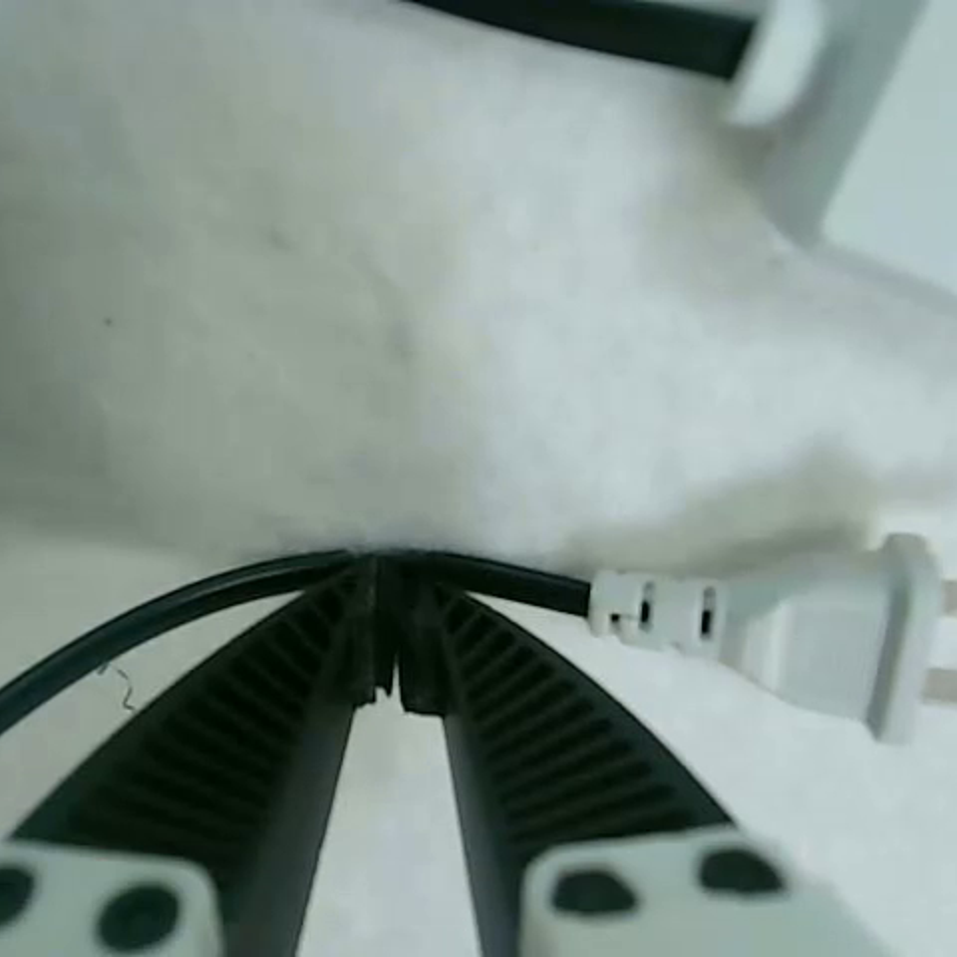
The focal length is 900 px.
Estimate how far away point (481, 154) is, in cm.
11.6
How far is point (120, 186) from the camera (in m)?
0.118
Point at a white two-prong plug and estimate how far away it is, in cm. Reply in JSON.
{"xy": [832, 629], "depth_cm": 12.9}
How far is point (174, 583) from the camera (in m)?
0.153
